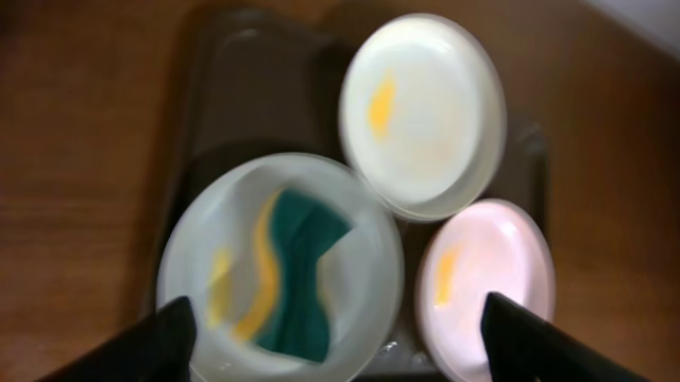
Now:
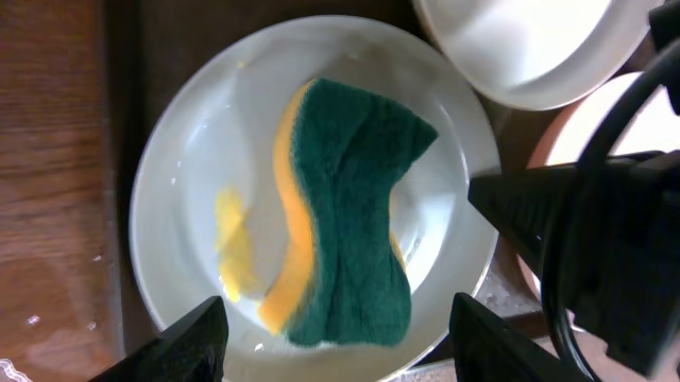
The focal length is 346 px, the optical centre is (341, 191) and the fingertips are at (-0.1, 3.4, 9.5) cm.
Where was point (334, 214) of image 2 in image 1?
[287, 268]
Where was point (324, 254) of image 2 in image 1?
[281, 290]
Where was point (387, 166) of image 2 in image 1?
[318, 242]
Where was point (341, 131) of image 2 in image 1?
[294, 219]
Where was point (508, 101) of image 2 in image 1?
[405, 215]
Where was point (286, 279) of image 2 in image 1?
[254, 310]
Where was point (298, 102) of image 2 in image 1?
[272, 200]
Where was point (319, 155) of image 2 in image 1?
[280, 232]
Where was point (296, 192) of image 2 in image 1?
[268, 251]
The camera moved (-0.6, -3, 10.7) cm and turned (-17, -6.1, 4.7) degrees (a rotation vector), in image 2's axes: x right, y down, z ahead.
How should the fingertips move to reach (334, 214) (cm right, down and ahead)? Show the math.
Same point in image 1: (287, 268)
Lens distortion: small
Without the rotation = (287, 268) rotated by (17, 6.1, -4.7) degrees = (327, 166)
Disparity in y = 166 − 214 = -48 px
Pixels from centre = 166 − 191 = -25 px
Depth = (focal length × move down − pixels from centre × move ahead) ÷ disparity = (346 × (-3) − (-25) × 10.7) ÷ (-48) = (-1038 − (-267.5)) ÷ (-48) = -770.5 ÷ (-48) = 16.1 cm
Right of the camera = (x − centre x) × depth ÷ focal length = (334 − 341) × 16.1 ÷ 346 = -0.3 cm
Down from the camera = (y − centre y) × depth ÷ focal length = (214 − 191) × 16.1 ÷ 346 = 1.1 cm
Offset = (right, down, depth) − fingertips = (-0.3, 1.1, 16.1) − (-0.1, 3.4, 9.5) = (-0.2, -2.3, 6.6) cm
Is that point where the fingertips would close? no
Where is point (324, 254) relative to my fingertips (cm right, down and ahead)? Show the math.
Same point in image 1: (281, 290)
Lens distortion: small
Without the rotation = (281, 290) rotated by (17, 6.1, -4.7) degrees = (324, 187)
Disparity in y = 187 − 254 = -67 px
Pixels from centre = 187 − 191 = -4 px
Depth = (focal length × move down − pixels from centre × move ahead) ÷ disparity = (346 × (-3) − (-4) × 10.7) ÷ (-67) = (-1038 − (-42.8)) ÷ (-67) = -995.2 ÷ (-67) = 14.9 cm
Right of the camera = (x − centre x) × depth ÷ focal length = (324 − 341) × 14.9 ÷ 346 = -0.7 cm
Down from the camera = (y − centre y) × depth ÷ focal length = (254 − 191) × 14.9 ÷ 346 = 2.7 cm
Offset = (right, down, depth) − fingertips = (-0.7, 2.7, 14.9) − (-0.1, 3.4, 9.5) = (-0.6, -0.7, 5.4) cm
Is that point where the fingertips would close? no
